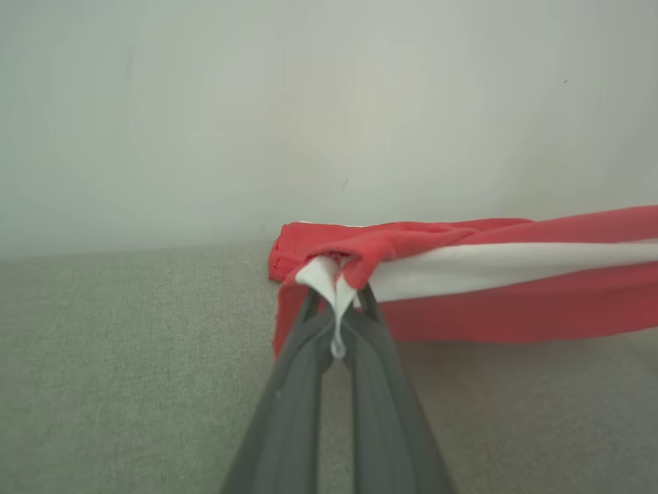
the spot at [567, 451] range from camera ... 201 millimetres
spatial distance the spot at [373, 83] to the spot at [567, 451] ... 435 millimetres
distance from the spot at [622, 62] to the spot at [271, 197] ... 664 millimetres
